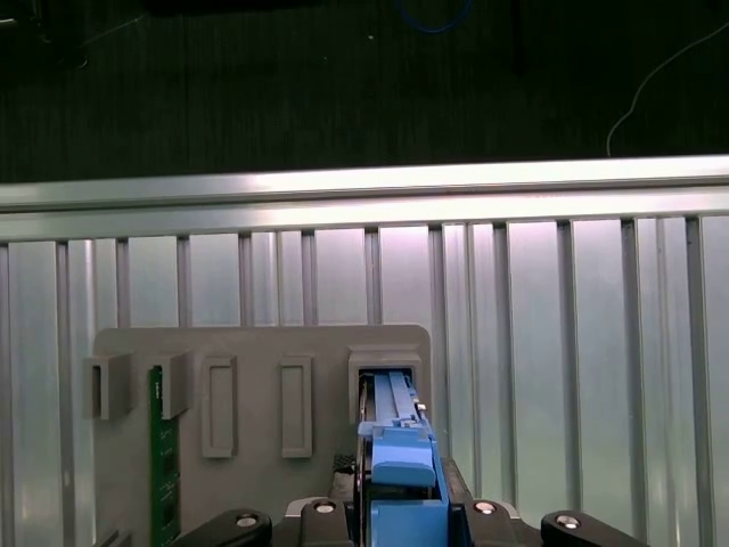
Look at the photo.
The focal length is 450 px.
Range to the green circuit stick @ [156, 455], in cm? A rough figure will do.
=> That's 25 centimetres.
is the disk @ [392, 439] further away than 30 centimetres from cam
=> nope
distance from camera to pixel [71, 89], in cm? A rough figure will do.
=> Pixel [71, 89] sits about 106 centimetres away.
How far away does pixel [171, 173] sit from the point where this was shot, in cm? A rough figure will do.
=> The depth is 105 centimetres.
